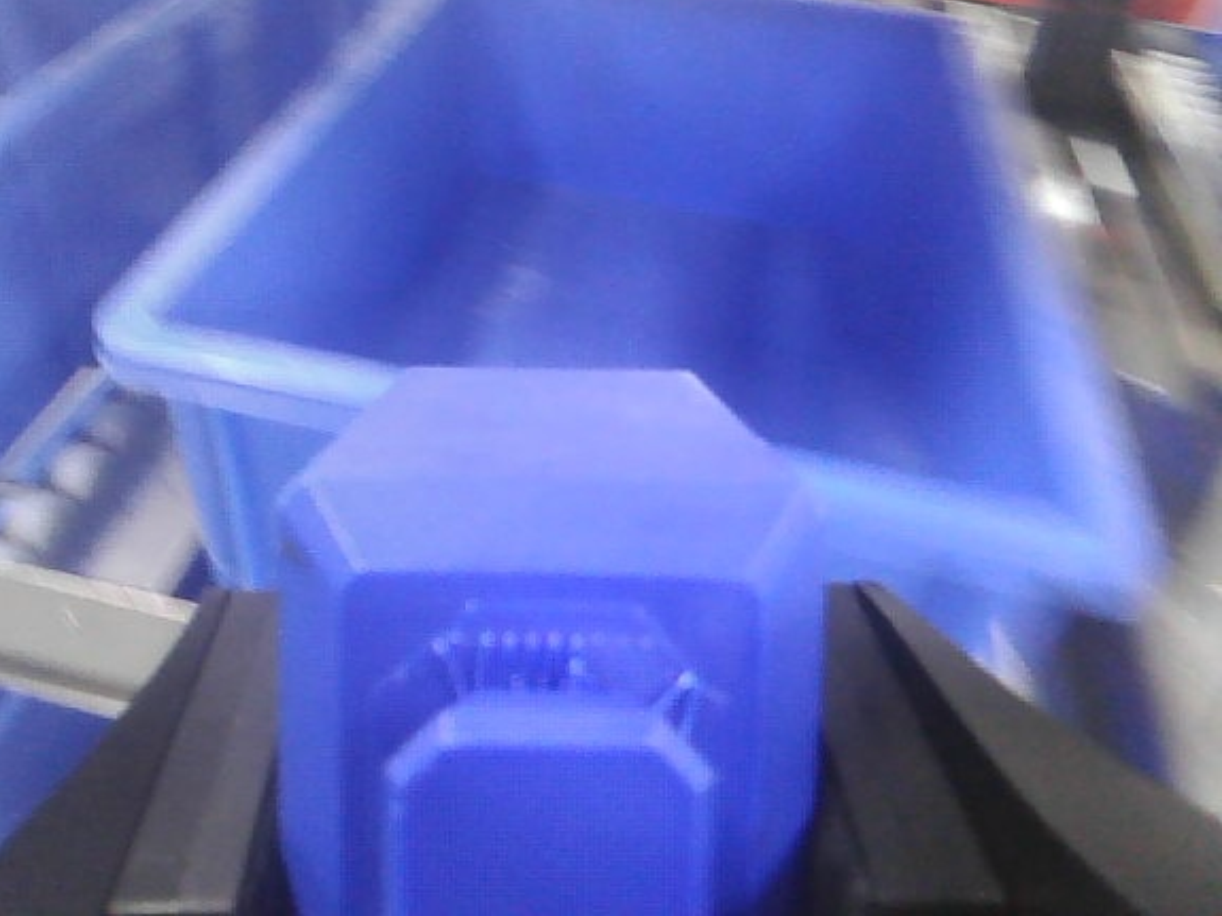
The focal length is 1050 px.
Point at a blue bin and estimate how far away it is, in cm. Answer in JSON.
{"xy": [553, 598], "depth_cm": 7.3}
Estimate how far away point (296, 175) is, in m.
0.48
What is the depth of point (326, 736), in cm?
7.4
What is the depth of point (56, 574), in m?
0.50
